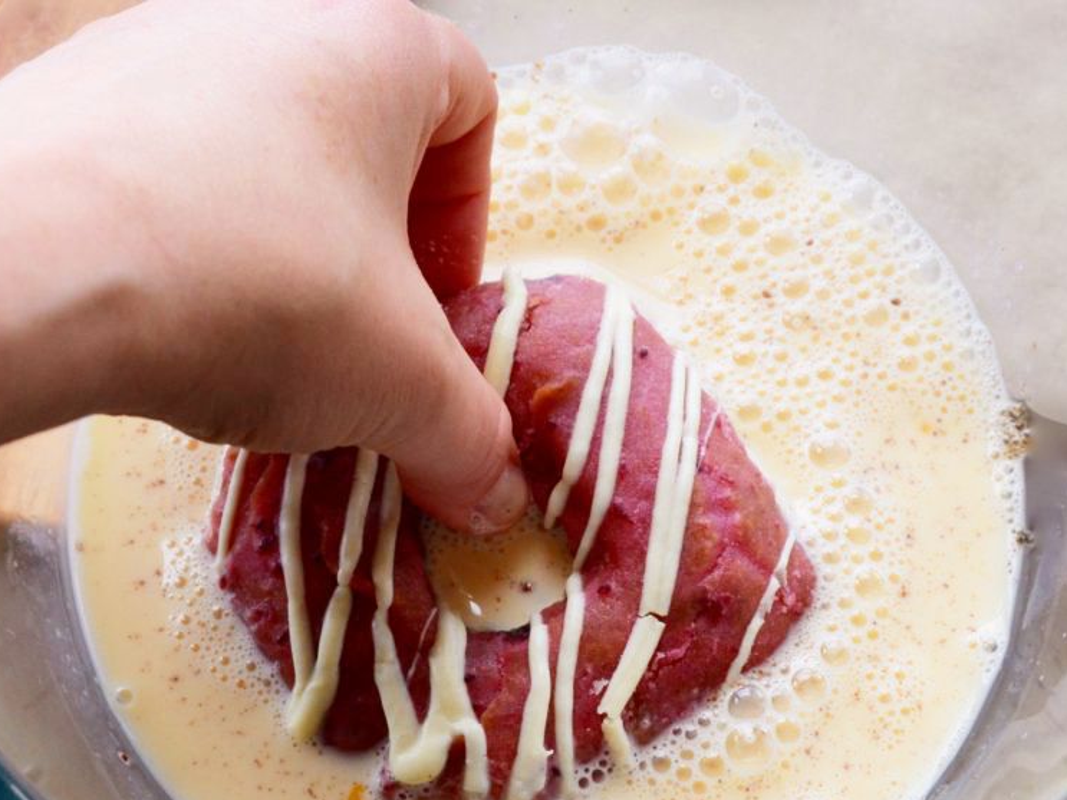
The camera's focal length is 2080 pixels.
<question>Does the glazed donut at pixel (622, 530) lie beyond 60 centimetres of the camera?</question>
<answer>No</answer>
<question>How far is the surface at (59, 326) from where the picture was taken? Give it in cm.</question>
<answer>23.4</answer>
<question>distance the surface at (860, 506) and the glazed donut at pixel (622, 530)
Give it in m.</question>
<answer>0.049</answer>
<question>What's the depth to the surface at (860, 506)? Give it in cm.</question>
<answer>34.7</answer>
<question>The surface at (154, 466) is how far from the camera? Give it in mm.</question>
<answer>352</answer>
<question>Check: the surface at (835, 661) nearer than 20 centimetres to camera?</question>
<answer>No</answer>
